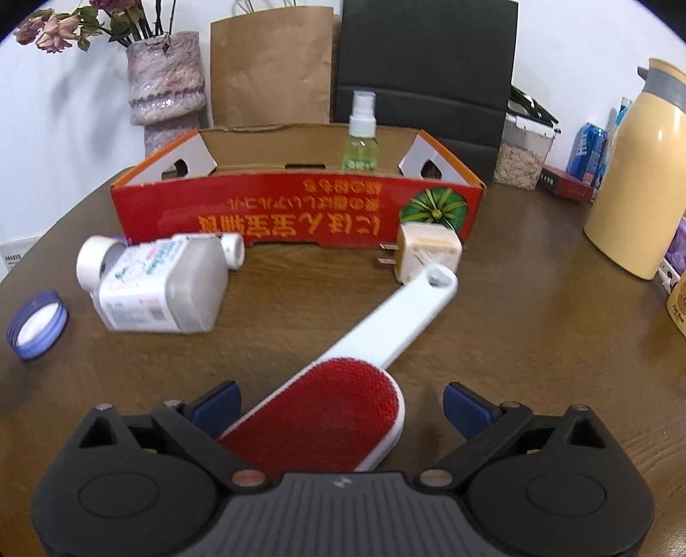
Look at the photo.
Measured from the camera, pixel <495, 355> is one hundred ninety-seven millimetres away.
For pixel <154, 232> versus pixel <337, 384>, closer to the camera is pixel <337, 384>.
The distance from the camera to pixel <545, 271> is two hundred eighty millimetres.
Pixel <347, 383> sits one hundred twenty-five millimetres from the camera.
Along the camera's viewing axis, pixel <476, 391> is one hundred seventy-six millimetres out.
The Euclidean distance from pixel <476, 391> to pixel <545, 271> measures one hundred eighty-eight millimetres.
